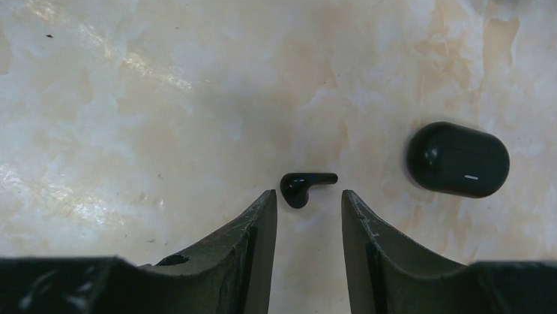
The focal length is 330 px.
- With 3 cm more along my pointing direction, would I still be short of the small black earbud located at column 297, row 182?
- nope
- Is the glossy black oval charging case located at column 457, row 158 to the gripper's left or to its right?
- For the glossy black oval charging case located at column 457, row 158, it's right.
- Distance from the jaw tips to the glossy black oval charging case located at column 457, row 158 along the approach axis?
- Something like 1.2 in.
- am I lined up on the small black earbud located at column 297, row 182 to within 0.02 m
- yep
